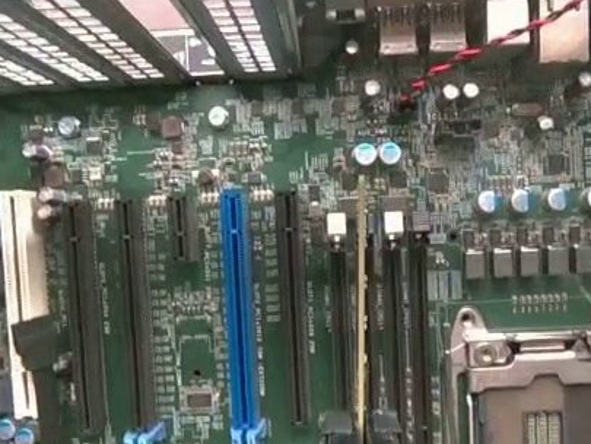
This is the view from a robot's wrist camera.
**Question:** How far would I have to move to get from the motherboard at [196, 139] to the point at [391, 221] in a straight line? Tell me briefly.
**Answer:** The motherboard at [196, 139] and the point at [391, 221] are 0.082m apart.

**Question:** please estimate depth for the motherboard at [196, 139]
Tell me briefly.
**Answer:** The range from the camera to the motherboard at [196, 139] is 0.224m.

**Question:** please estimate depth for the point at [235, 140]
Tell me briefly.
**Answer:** Measured from the camera, the point at [235, 140] is 0.223m away.

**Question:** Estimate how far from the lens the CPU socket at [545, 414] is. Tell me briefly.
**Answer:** The estimated depth of the CPU socket at [545, 414] from the camera is 0.213m.

